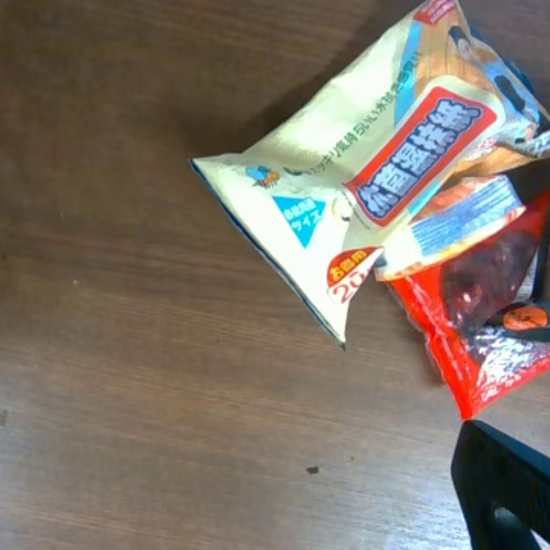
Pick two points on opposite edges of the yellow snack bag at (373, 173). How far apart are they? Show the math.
Physical size ≈ 18.2 cm
Endpoints: (262, 254), (514, 73)
Size in the image = √((514 − 262)² + (254 − 73)²) = 310 px
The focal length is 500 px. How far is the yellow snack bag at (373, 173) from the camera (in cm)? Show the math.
Distance = focal length × physical size / size in the image = 500 × 18.2 / 310 = 29.4 cm
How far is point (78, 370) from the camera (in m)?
0.339
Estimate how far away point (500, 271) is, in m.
0.297
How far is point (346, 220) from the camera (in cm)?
27.2
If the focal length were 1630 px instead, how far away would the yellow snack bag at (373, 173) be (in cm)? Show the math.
Distance = focal length × physical size / size in the image = 1630 × 18.2 / 310 = 95.7 cm
